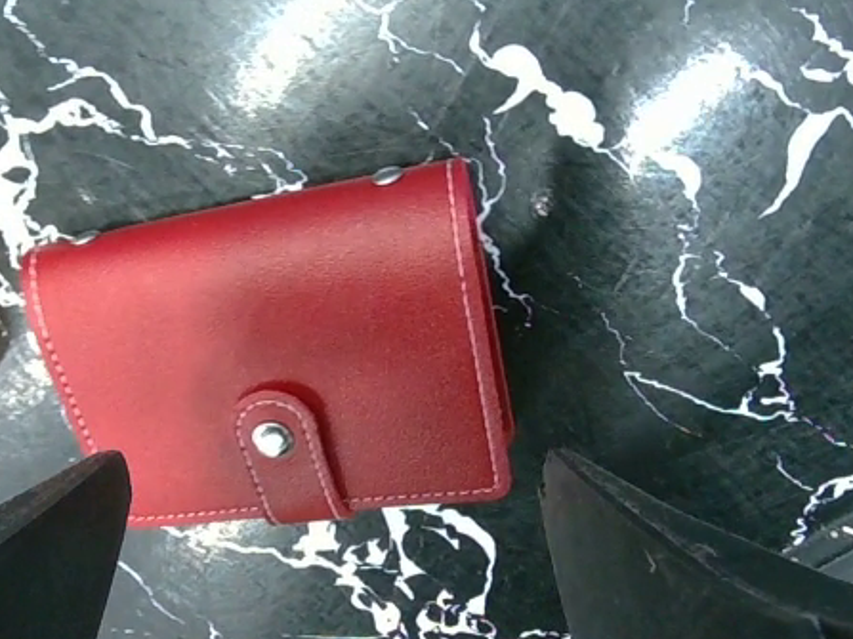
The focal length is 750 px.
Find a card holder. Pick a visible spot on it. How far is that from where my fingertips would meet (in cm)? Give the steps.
Where the fingertips would meet: pixel (333, 473), depth ~ 14.9 cm
Card holder: pixel (273, 369), depth ~ 17.0 cm
Forward = object depth - fingertip depth = 17.0 - 14.9 = 2.1 cm
Right of the fingertips ~ -1.4 cm
Down from the fingertips ~ -2.1 cm
Straight-line distance = sqrt(forward**2 + right**2 + down**2) = sqrt(2.1**2 + (-1.4)**2 + (-2.1)**2) = 3.3 cm
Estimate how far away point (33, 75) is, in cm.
17.1
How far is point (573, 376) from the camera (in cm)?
18.2
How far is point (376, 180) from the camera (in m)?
0.157
